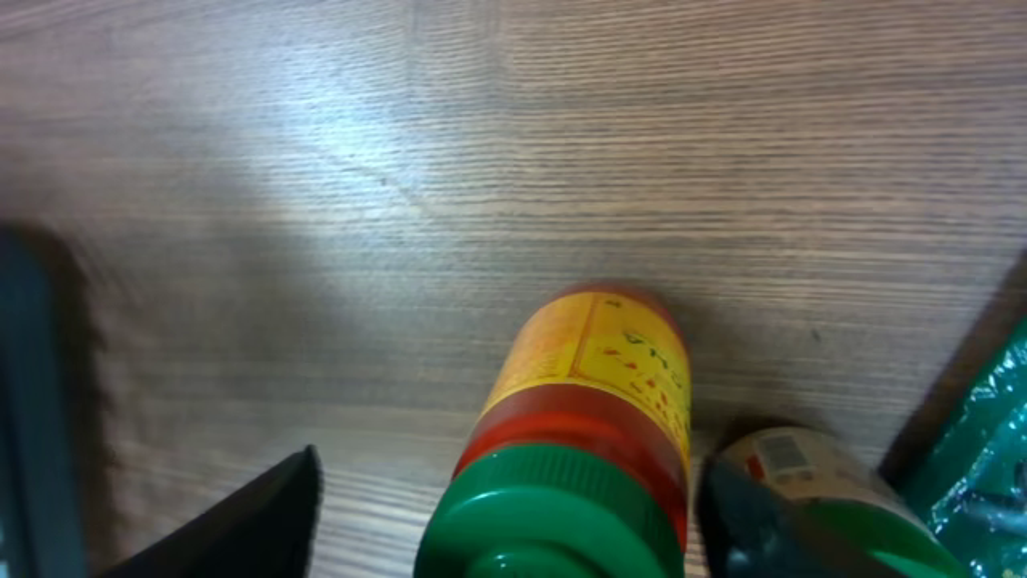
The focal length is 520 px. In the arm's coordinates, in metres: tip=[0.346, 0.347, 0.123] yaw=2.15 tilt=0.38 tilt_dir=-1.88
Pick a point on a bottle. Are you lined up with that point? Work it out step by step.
Bottle: at (565, 500)
Going straight down, the gripper lands at: (507, 478)
Error right in the picture ≈ 0.011 m
Error up in the picture ≈ 0.002 m
Picture right, in the arm's axes = (cos(yaw), sin(yaw)) = (cos(2.15), sin(2.15)) = (-0.547, 0.837)
Picture up, in the arm's axes = (-sin(yaw), cos(yaw)) = (-0.837, -0.547)
Move = error right × picture right + error up × picture up = 0.011 × (-0.547, 0.837) + 0.002 × (-0.837, -0.547) = (-0.008, 0.008) m
New position = tip + move = (0.346, 0.347) + (-0.008, 0.008) = (0.338, 0.355) m
Distance to move = √((-0.008)² + 0.008²) = 0.011 m
Lined up (within 0.02 m)? 0.011 < 0.02, so yes
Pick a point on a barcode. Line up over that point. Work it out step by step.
Barcode: at (782, 456)
Going straight down, the gripper lands at: (507, 478)
Error right in the picture ≈ 0.073 m
Error up in the picture ≈ -0.037 m (as if seen from straight overhead; perspective puts the point's pixel above the landing spot)
Picture right, in the arm's axes = (cos(yaw), sin(yaw)) = (cos(2.15), sin(2.15)) = (-0.547, 0.837)
Picture up, in the arm's axes = (-sin(yaw), cos(yaw)) = (-0.837, -0.547)
Move = error right × picture right + error up × picture up = 0.073 × (-0.547, 0.837) + (-0.037) × (-0.837, -0.547) = (-0.009, 0.081) m
New position = tip + move = (0.346, 0.347) + (-0.009, 0.081) = (0.337, 0.428) m
Distance to move = √((-0.009)² + 0.081²) = 0.081 m
Lined up already (within 0.02 m)? 0.081 ≥ 0.02, so no
